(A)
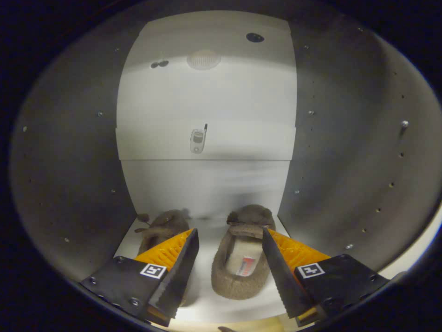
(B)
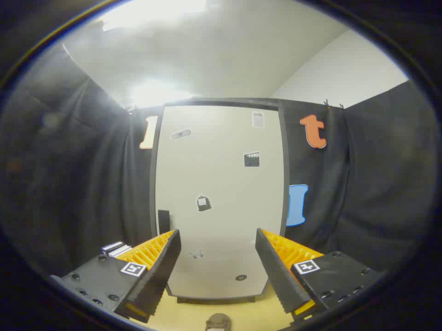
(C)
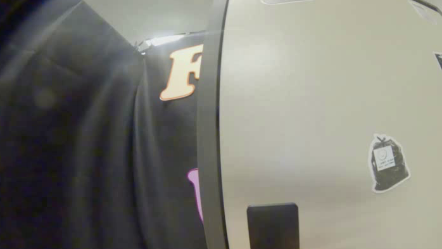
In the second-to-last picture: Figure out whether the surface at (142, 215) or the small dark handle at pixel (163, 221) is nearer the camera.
The small dark handle at pixel (163, 221).

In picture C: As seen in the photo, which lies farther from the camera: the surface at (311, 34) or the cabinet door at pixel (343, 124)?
The surface at (311, 34).

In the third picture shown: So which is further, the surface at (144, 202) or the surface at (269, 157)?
The surface at (144, 202).

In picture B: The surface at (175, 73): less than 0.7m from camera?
No.

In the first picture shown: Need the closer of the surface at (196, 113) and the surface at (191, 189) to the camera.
The surface at (196, 113).

